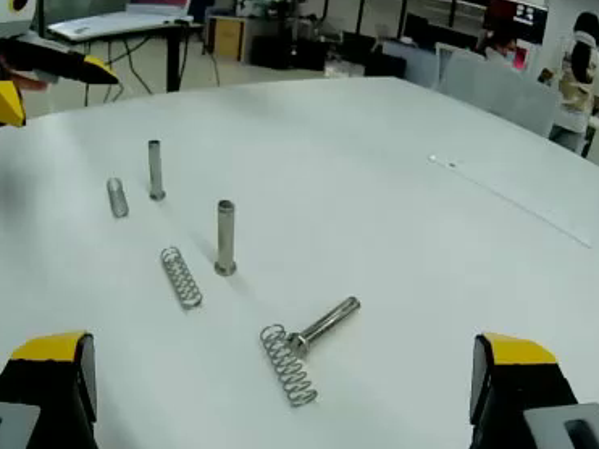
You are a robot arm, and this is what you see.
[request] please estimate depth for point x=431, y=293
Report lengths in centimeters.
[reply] approximately 25.9cm
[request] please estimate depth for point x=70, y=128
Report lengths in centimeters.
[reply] approximately 43.9cm
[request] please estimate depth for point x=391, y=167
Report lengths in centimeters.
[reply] approximately 45.6cm
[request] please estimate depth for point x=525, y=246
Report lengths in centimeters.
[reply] approximately 33.2cm
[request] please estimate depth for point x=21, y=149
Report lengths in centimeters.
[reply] approximately 36.2cm
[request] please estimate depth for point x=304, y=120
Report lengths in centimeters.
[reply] approximately 57.5cm
